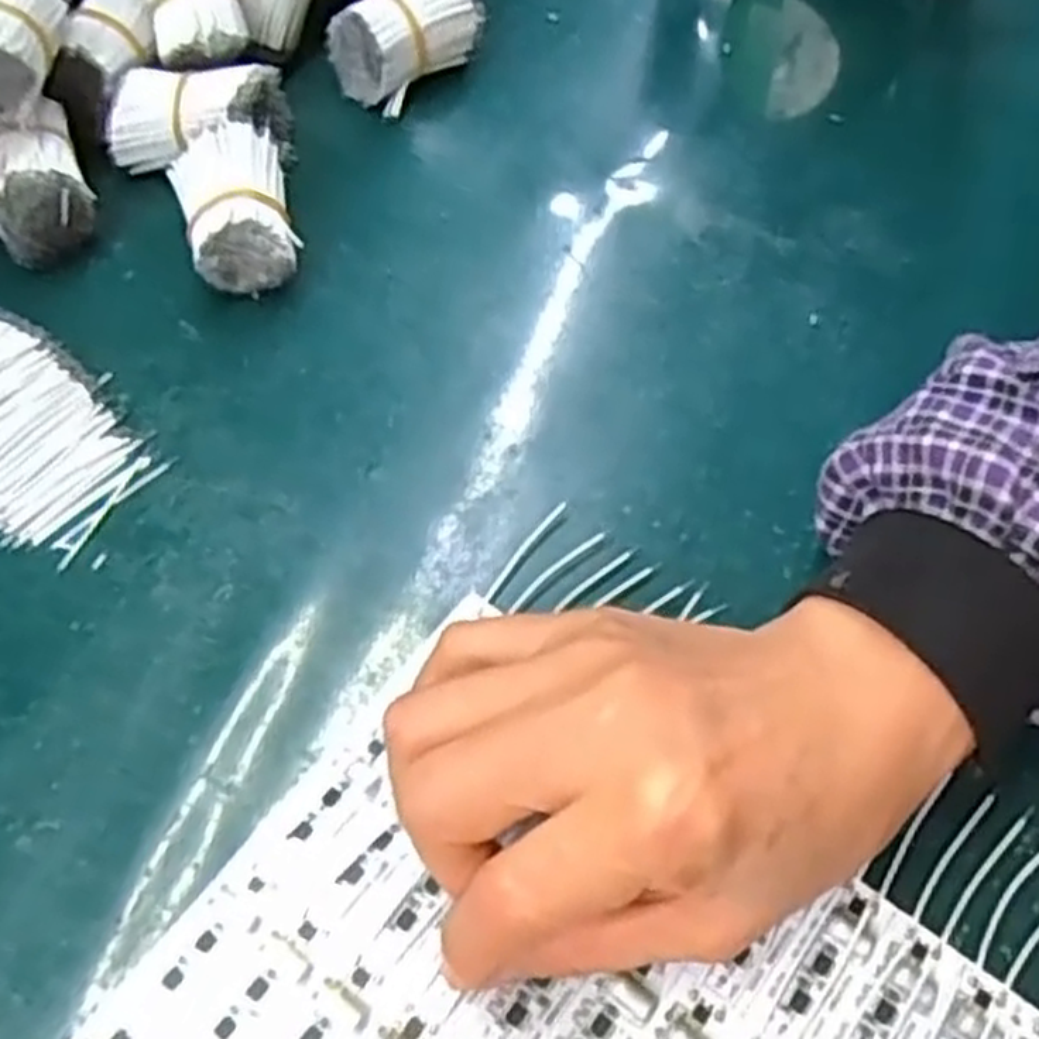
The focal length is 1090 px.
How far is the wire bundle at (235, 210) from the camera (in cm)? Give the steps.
Opposite edges: (207, 129), (258, 296)
Physical size ≈ 5.8 cm
Size in pixels = √((258 − 207)² + (296 − 129)²) = 175 px
Distance from the camera = focal length × physical size ÷ size in pixels = 1090 × 5.8 ÷ 175 = 36.1 cm
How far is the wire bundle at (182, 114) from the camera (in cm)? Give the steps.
Opposite edges: (105, 128), (292, 120)
Physical size ≈ 6.5 cm
Size in pixels = √((292 − 105)² + (128 − 120)²) = 187 px
Distance from the camera = focal length × physical size ÷ size in pixels = 1090 × 6.5 ÷ 187 = 37.9 cm
